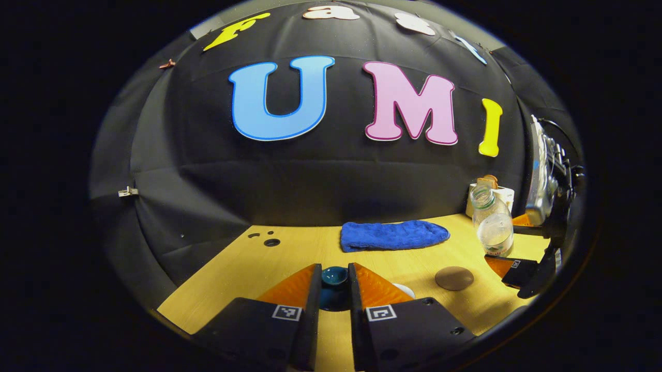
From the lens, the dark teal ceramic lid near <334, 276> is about 12 centimeters away.
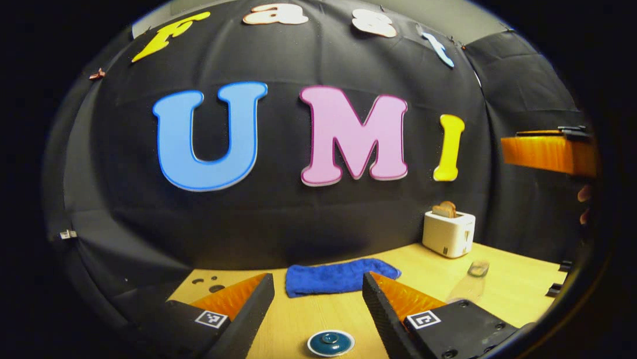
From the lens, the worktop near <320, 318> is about 33 centimeters away.
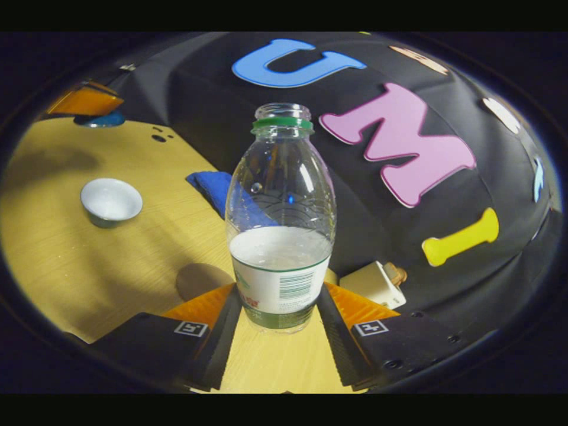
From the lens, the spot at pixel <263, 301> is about 10 centimeters away.
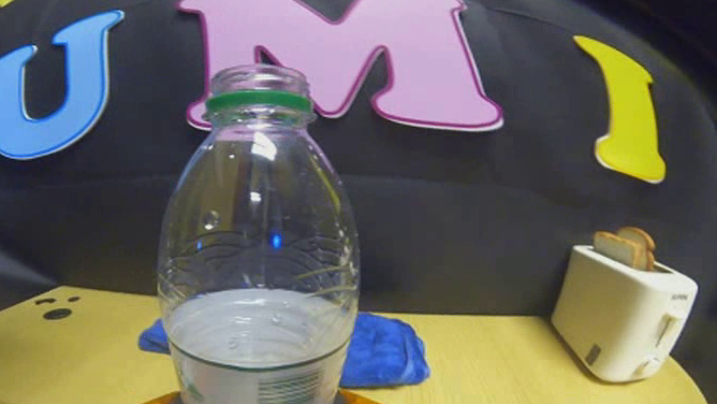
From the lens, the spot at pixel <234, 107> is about 9 centimeters away.
